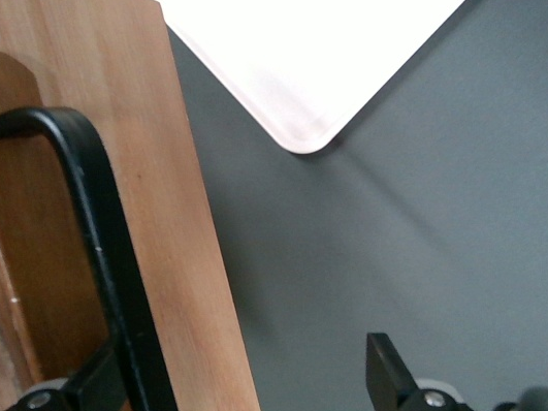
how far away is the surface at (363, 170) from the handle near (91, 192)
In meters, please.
0.275
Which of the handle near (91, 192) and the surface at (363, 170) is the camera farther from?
surface at (363, 170)
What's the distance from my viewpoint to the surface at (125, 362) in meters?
0.118
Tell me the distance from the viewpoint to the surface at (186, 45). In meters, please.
0.391
